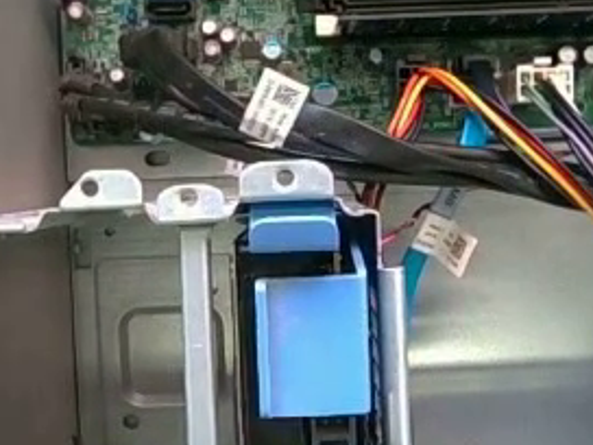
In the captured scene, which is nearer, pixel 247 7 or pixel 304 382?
pixel 304 382

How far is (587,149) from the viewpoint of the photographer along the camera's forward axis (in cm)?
25.2

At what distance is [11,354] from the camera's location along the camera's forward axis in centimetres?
24.2

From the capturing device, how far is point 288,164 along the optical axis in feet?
0.526

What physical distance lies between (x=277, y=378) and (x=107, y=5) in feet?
0.593

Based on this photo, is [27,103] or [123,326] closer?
[27,103]

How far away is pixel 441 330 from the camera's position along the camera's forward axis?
323 mm

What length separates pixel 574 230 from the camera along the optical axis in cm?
32.0

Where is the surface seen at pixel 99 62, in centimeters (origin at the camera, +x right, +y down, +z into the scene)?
(-6.8, -5.5, 29.6)

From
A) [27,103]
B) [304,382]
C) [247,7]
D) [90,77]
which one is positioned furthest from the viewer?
[247,7]

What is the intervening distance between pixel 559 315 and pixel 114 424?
169mm

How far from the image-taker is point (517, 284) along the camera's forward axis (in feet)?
1.056

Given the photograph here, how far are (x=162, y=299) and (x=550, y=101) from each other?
15.3 centimetres

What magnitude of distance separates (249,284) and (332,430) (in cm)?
3.3

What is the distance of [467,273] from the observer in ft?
1.056

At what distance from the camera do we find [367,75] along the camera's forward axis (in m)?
0.297

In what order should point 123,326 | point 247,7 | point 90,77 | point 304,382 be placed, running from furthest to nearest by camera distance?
point 123,326, point 247,7, point 90,77, point 304,382

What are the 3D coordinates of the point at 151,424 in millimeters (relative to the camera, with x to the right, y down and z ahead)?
(-53, 74, 319)

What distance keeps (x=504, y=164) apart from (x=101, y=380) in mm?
166

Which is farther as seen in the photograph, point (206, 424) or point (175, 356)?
point (175, 356)

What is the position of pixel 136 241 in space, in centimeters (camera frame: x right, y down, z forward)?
(-5.9, 0.7, 31.7)

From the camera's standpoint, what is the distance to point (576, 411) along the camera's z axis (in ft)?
1.063

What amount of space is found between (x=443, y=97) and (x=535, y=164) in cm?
5.6
